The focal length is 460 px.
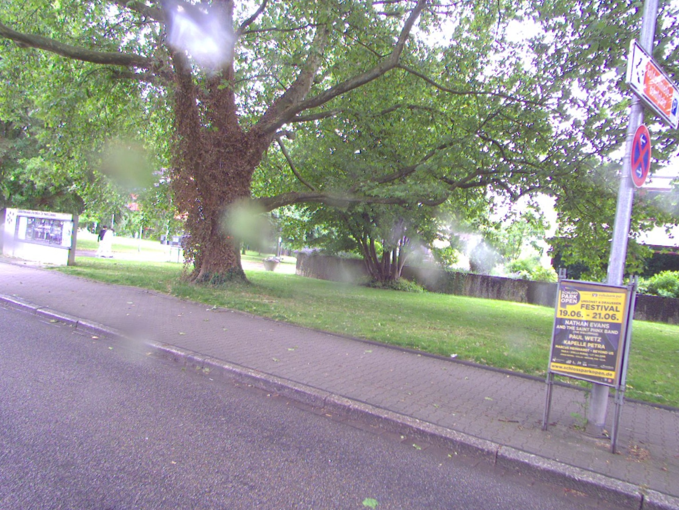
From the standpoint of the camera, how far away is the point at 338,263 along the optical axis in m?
29.4

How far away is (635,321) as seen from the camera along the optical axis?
4.02 m

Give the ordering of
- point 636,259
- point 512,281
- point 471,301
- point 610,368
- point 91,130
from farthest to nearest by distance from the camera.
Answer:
point 512,281
point 471,301
point 91,130
point 636,259
point 610,368

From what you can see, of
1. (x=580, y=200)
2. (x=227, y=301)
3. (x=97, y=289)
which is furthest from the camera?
(x=580, y=200)

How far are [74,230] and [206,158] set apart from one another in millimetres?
7441

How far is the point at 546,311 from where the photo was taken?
754 inches

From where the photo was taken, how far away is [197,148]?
39.3ft

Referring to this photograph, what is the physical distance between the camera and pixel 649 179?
15.2 ft

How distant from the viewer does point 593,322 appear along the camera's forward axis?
4316mm

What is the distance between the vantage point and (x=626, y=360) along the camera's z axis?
13.4 ft

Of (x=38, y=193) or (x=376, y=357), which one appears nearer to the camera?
(x=376, y=357)

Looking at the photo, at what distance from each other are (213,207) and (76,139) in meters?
5.33

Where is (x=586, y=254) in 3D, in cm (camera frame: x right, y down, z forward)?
(943, -1, 1716)

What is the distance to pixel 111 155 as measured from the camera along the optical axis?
61.1ft

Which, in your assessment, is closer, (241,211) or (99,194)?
(241,211)

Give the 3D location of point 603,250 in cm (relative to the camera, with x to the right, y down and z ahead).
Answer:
(917, -15, 1558)

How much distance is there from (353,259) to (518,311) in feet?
42.0

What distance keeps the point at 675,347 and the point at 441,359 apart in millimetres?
8172

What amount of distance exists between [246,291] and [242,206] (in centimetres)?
247

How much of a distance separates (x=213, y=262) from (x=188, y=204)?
5.96 feet

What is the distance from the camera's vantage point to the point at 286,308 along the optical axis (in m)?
10.8

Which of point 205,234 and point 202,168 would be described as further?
point 205,234

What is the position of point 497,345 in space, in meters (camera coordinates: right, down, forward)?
(3.02, 1.66, 8.59)
